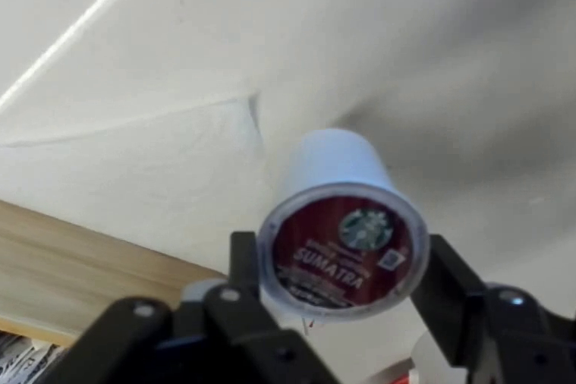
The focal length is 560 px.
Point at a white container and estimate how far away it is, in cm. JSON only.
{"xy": [344, 240], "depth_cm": 15.2}
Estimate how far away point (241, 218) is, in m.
0.262
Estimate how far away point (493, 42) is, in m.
0.211
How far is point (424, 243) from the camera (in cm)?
15.1
